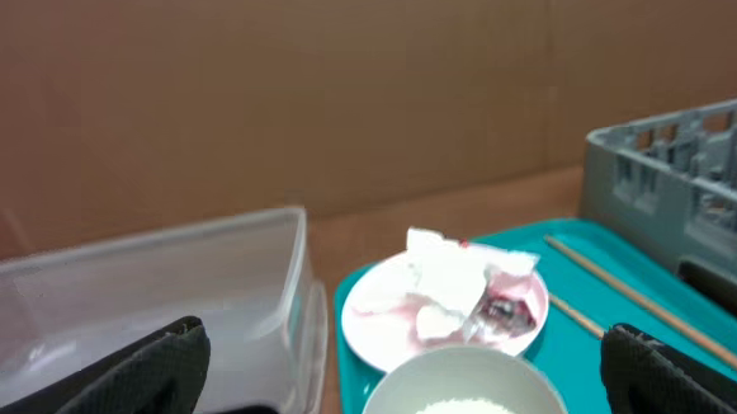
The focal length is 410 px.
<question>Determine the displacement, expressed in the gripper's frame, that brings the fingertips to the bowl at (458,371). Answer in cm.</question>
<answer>Using the gripper's own axes, the move from the fingertips to the bowl at (458,371) is 3.6cm to the right, 16.2cm down and 13.1cm forward.</answer>
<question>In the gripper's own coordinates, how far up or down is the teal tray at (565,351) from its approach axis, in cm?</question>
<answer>The up/down move of the end effector in its own frame that lines it up with the teal tray at (565,351) is 18.3cm down.</answer>
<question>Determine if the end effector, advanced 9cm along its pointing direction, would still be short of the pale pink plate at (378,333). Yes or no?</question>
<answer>yes</answer>
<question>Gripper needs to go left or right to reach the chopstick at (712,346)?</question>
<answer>That's right.</answer>
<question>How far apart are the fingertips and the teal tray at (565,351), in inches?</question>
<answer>I'd put it at 11.0in.</answer>
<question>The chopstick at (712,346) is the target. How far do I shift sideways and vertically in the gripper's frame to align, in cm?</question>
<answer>To line the gripper up with the chopstick at (712,346) in its own frame, it should move 22.9cm to the right and 16.4cm down.</answer>
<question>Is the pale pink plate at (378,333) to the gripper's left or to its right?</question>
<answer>Easy: left.</answer>
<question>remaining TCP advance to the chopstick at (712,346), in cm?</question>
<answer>It's 15.4cm.</answer>
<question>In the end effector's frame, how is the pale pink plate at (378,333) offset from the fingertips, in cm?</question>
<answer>You'd move 2.5cm to the left, 20.4cm down and 20.8cm forward.</answer>
